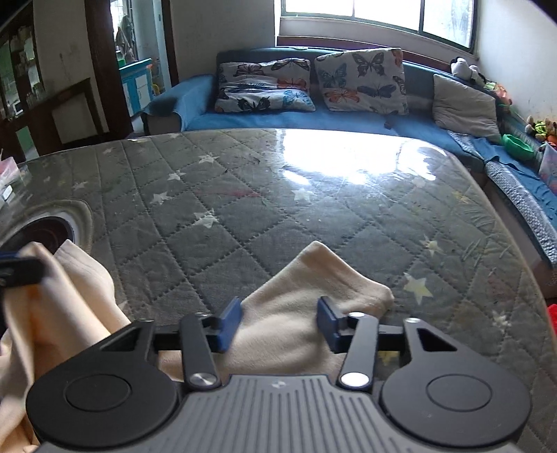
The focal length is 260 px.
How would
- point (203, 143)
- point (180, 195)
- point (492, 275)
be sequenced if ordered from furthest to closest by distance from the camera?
point (203, 143), point (180, 195), point (492, 275)

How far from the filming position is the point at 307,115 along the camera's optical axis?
1313 millimetres

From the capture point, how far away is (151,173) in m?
0.301

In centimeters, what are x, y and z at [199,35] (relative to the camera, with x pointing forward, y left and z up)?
(136.1, 57.0, 149.4)

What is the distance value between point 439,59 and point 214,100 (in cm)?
217.1

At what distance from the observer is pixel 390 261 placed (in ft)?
0.637

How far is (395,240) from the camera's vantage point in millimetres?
210

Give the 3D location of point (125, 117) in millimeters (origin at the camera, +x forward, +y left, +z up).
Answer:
(1997, 1492, 1212)

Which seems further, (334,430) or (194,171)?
(194,171)

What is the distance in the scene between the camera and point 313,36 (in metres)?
1.757

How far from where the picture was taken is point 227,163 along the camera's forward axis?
0.998 feet

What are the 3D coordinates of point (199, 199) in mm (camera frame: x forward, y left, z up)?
(254, 81, 43)

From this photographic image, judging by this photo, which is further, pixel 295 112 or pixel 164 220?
pixel 295 112

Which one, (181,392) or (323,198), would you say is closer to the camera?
(181,392)

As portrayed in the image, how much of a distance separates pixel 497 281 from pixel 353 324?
18.9cm

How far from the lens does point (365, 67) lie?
131.8 cm

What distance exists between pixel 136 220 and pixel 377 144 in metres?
0.333

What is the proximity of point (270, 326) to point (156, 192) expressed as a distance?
20.6cm

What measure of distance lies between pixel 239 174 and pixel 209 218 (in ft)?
0.259

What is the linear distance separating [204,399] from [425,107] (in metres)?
2.055

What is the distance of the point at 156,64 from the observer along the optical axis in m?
2.764

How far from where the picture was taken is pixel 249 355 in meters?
0.135

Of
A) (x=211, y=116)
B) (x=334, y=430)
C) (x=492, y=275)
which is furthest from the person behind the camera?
(x=211, y=116)
